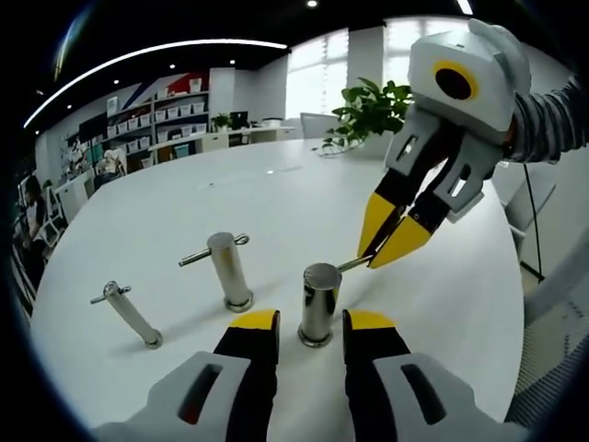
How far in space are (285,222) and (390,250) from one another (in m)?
0.174

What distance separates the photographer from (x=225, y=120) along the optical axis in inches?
103.25

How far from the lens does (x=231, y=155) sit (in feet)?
2.436

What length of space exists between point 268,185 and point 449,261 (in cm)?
35.8

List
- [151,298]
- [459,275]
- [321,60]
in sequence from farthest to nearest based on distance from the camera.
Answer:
[321,60] > [459,275] > [151,298]

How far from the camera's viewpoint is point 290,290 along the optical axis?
169 millimetres

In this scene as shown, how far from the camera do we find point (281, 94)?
3.722 m

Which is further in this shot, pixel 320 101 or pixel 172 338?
pixel 320 101

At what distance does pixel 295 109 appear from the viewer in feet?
11.621

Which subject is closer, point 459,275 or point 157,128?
point 459,275

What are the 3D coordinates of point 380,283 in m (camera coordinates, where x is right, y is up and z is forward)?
(0.073, -0.056, 0.178)

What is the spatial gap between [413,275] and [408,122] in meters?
0.153

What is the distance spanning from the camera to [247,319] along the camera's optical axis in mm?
85

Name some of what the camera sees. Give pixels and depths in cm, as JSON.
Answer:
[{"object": "pin", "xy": [319, 304], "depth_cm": 9.6}]

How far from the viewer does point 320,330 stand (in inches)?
4.50

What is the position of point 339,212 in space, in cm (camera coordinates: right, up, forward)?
(5.1, 2.1, 30.5)

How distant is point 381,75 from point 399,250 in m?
2.903

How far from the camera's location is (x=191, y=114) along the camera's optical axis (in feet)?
11.217
